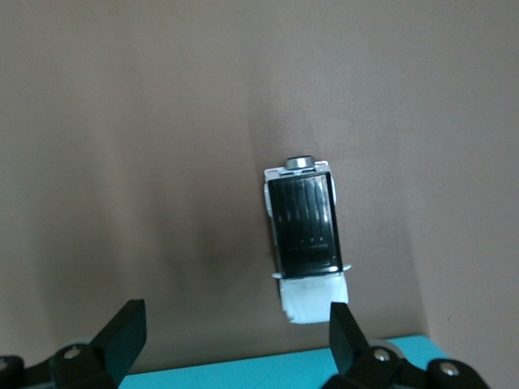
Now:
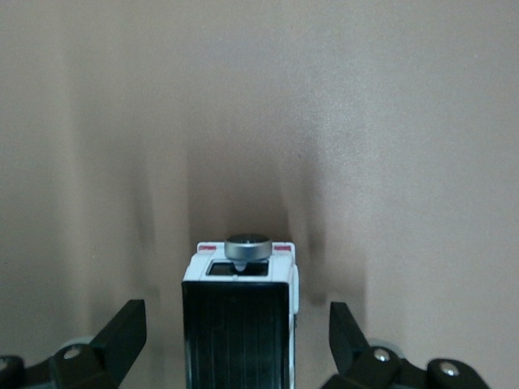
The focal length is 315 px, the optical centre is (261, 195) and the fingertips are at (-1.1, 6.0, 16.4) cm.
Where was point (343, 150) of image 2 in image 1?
[350, 98]
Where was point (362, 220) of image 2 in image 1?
[368, 143]
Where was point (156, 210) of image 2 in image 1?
[230, 155]
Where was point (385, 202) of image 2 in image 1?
[382, 128]
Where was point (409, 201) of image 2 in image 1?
[398, 125]
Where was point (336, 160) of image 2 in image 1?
[346, 105]
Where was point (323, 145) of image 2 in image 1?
[336, 97]
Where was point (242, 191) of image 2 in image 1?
[287, 134]
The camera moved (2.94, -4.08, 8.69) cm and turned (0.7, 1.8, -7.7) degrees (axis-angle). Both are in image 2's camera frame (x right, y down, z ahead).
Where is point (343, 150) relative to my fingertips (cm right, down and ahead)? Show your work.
In image 1: (350, 98)
Lens distortion: small
Corrected for the turn = (350, 98) rotated by (-0.7, -1.8, 7.7) degrees = (351, 115)
Disparity in y = 115 - 150 = -35 px
Pixels from centre = 115 - 195 = -80 px
Depth = (focal length × move down - pixels from centre × move ahead) / disparity = (315 × (-4.08) - (-80) × 8.69) / (-35) = (-1285.2 - (-695.2)) / (-35) = -590 / (-35) = 16.9 cm
Right of the camera = (x - centre x) × depth / focal length = (343 - 261) × 16.9 / 315 = 4.4 cm
Down from the camera = (y - centre y) × depth / focal length = (150 - 195) × 16.9 / 315 = -2.4 cm
From the fingertips = (right, down, depth) - fingertips = (4.4, -2.4, 16.9) - (-1.1, 6.0, 16.4) = (5.5, -8.4, 0.5) cm
Between the fingers? no
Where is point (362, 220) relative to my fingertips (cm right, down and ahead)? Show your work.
In image 1: (368, 143)
Lens distortion: small
Corrected for the turn = (368, 143) rotated by (-0.7, -1.8, 7.7) degrees = (363, 161)
Disparity in y = 161 - 220 = -59 px
Pixels from centre = 161 - 195 = -34 px
Depth = (focal length × move down - pixels from centre × move ahead) / disparity = (315 × (-4.08) - (-34) × 8.69) / (-59) = (-1285.2 - (-295.46)) / (-59) = -989.74 / (-59) = 16.8 cm
Right of the camera = (x - centre x) × depth / focal length = (362 - 261) × 16.8 / 315 = 5.4 cm
Down from the camera = (y - centre y) × depth / focal length = (220 - 195) × 16.8 / 315 = 1.3 cm
From the fingertips = (right, down, depth) - fingertips = (5.4, 1.3, 16.8) - (-1.1, 6.0, 16.4) = (6.5, -4.7, 0.4) cm
Between the fingers? no
